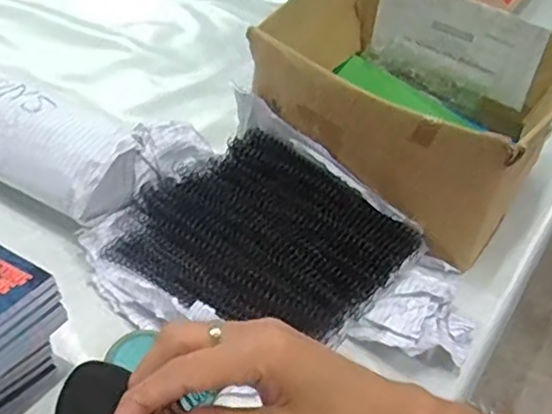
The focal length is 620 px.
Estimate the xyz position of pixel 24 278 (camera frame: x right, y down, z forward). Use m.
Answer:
(-0.173, 0.050, 0.446)

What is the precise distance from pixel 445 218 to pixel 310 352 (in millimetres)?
312

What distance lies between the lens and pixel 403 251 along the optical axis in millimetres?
592

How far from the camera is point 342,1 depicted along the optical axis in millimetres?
758

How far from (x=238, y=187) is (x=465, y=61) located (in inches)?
12.67

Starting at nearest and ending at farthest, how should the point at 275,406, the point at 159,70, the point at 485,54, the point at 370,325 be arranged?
the point at 275,406
the point at 370,325
the point at 485,54
the point at 159,70

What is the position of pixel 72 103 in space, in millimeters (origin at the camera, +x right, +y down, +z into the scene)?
(-189, -96, 608)

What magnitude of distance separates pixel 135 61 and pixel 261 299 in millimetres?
447

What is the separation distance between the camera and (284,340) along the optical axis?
296 mm

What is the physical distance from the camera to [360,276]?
55.8 cm

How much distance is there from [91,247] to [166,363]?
0.307m

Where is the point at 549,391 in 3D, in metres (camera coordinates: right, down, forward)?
(0.638, 0.430, 1.381)

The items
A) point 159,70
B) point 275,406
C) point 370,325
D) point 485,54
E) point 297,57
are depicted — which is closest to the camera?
point 275,406

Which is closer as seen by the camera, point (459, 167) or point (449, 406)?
point (449, 406)

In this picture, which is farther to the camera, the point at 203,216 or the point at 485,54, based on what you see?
the point at 485,54

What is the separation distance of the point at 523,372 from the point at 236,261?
1194mm

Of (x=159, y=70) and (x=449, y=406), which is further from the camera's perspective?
(x=159, y=70)

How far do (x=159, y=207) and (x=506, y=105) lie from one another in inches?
16.13

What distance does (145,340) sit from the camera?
493 millimetres

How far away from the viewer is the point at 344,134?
58.6 cm

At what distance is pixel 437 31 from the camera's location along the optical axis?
731 mm

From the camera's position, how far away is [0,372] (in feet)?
1.411

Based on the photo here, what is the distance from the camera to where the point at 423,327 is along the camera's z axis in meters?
0.503
